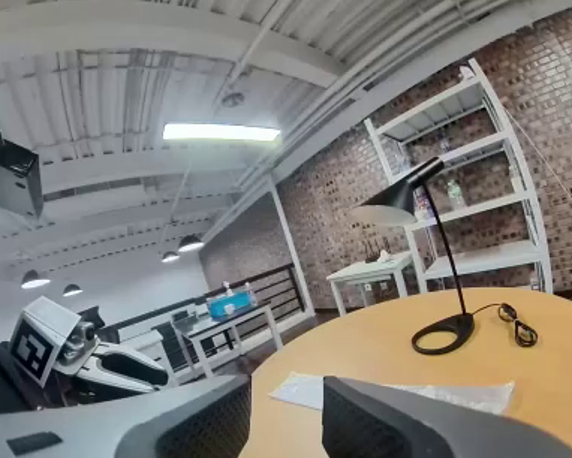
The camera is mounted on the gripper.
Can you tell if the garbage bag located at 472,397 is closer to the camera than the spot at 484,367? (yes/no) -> yes
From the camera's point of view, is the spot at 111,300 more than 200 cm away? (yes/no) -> yes
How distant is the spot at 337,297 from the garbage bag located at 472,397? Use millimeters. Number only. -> 2060
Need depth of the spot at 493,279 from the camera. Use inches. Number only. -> 65
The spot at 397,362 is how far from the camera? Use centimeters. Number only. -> 46
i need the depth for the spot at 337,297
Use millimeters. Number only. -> 2258
